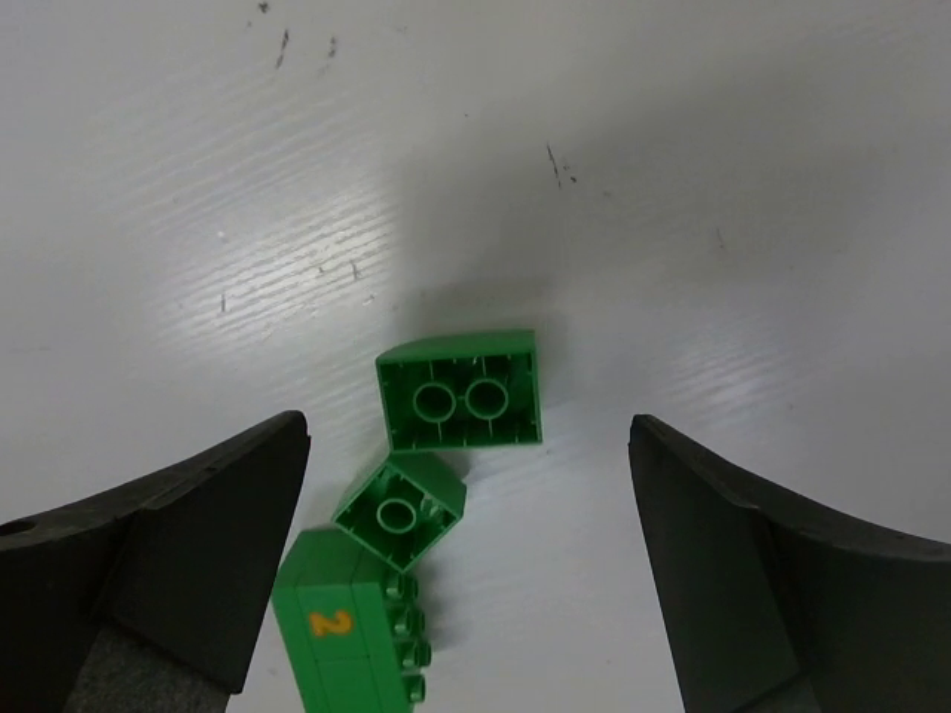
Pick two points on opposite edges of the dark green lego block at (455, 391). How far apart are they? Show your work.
True span ≈ 4.7 cm
Opposite edges: (382, 397), (537, 386)
Span in pixels = √((537 - 382)² + (397 - 386)²) = 155 px
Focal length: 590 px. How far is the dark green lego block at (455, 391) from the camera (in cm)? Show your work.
Distance from the camera = focal length × true span / span in pixels = 590 × 4.7 / 155 = 17.9 cm
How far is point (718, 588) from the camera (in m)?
0.09
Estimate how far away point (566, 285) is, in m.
0.18
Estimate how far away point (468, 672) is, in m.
0.24
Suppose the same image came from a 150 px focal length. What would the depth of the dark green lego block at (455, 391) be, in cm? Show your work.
Distance from the camera = focal length × true span / span in pixels = 150 × 4.7 / 155 = 4.5 cm
